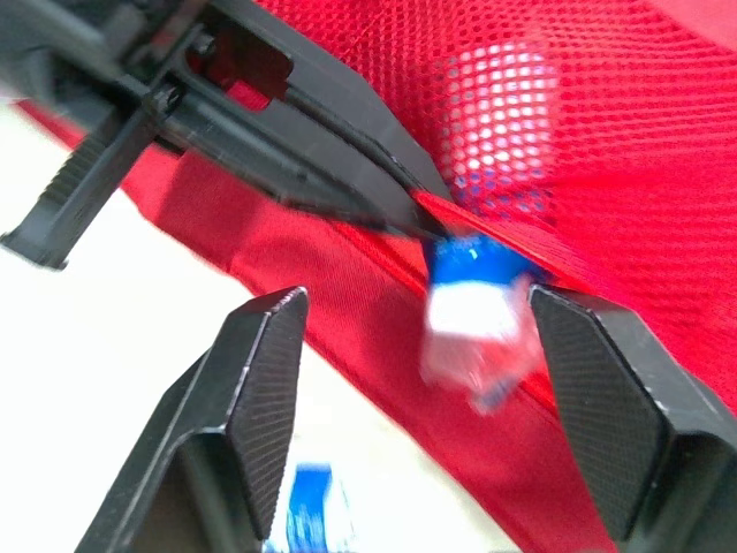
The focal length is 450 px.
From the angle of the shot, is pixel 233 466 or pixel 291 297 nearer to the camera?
pixel 233 466

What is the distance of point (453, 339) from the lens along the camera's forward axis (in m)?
0.108

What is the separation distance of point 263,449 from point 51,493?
0.365 feet

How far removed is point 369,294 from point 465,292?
0.105ft

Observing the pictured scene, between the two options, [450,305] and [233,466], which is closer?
[233,466]

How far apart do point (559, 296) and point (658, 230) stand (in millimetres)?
53

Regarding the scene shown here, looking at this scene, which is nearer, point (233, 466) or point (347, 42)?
point (233, 466)

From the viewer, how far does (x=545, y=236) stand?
12.1 centimetres

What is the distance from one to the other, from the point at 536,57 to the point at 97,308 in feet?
0.512

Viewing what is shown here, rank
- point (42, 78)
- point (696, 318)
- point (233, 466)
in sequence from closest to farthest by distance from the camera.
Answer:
point (233, 466)
point (42, 78)
point (696, 318)

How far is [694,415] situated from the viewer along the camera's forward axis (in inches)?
2.29

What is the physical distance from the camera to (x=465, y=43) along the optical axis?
131 mm

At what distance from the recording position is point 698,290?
0.115 metres

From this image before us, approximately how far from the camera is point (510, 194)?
124mm

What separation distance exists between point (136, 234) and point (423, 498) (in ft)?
0.398

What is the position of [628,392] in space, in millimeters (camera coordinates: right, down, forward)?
(37, 17, 64)

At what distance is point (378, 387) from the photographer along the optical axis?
0.127 metres

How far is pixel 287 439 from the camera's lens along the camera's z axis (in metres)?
0.083

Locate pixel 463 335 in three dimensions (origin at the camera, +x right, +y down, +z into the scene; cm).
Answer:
(2.2, 1.4, 10.7)

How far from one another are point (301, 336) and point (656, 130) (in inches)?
4.45

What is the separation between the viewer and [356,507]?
0.408 ft

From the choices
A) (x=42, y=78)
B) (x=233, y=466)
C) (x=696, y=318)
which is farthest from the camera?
(x=696, y=318)

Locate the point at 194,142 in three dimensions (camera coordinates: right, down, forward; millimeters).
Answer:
(-38, -29, 96)
